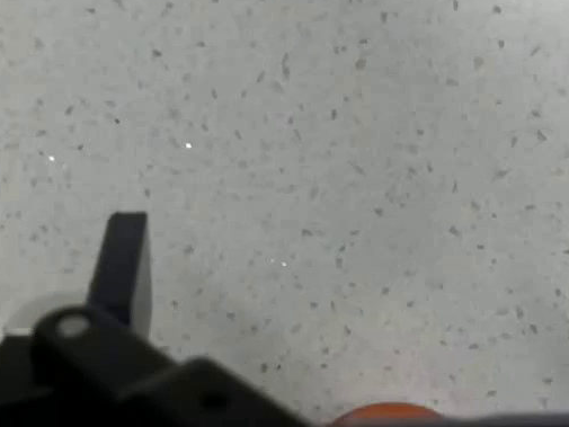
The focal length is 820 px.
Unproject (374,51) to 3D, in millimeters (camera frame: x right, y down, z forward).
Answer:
(26, -48, 241)

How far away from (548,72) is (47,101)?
14.8 centimetres

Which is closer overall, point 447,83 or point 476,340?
point 447,83

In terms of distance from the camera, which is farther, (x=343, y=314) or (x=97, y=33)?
(x=343, y=314)

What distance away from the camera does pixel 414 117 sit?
0.808 ft

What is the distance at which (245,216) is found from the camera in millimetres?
253

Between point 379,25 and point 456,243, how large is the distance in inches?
2.77

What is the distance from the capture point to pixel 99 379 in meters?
0.101

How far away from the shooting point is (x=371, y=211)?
0.253m

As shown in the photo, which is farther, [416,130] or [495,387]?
[495,387]

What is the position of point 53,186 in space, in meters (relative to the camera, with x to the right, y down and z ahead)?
(-0.071, -0.008, 0.249)

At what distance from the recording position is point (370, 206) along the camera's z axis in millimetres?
253

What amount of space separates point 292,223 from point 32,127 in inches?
3.33

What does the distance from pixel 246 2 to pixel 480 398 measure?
0.143m

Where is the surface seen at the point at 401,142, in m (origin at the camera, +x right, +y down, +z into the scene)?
(0.035, -0.021, 0.248)

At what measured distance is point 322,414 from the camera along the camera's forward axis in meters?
0.269

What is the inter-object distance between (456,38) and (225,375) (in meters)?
0.171

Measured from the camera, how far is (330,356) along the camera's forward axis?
0.867 feet

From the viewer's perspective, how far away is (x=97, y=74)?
24.1 cm

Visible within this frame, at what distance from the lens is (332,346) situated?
264 mm

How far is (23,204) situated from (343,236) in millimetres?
99
